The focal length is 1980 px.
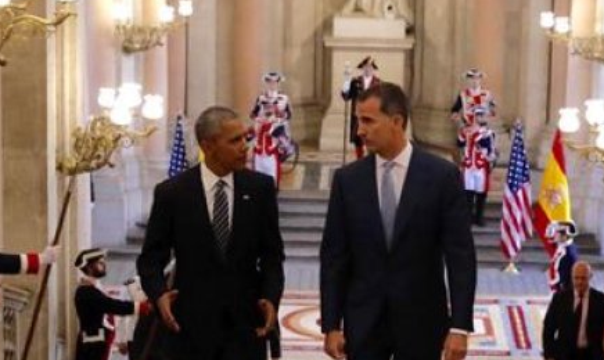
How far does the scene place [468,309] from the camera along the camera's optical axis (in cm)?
673

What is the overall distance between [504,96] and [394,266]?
19021 millimetres

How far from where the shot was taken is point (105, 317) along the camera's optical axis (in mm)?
13752

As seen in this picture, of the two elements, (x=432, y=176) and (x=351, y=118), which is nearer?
(x=432, y=176)

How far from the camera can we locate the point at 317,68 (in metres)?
26.2

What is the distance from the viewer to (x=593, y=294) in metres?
13.8

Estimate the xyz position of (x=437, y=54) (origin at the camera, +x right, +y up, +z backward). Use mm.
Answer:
(1765, 1637, -25840)

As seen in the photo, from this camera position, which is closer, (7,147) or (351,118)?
(7,147)

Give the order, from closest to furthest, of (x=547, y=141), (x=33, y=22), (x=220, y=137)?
(x=220, y=137) → (x=33, y=22) → (x=547, y=141)

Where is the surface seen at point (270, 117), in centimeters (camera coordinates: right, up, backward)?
(-36, 72, -2264)

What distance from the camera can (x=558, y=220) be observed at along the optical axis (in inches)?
702

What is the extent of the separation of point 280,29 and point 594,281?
687 centimetres

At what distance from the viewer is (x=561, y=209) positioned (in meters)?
18.3

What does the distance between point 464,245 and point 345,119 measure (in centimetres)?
1836

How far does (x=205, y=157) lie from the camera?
6842 mm

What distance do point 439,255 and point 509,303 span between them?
43.5 ft

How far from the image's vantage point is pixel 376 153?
6.87m

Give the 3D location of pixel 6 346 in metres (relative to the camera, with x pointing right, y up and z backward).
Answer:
(-2.12, -1.20, -14.20)

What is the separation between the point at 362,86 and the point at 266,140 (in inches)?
60.8

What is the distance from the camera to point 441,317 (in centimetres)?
683

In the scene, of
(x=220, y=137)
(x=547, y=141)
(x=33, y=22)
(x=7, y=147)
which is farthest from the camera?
(x=547, y=141)

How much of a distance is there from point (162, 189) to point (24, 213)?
7.42 m
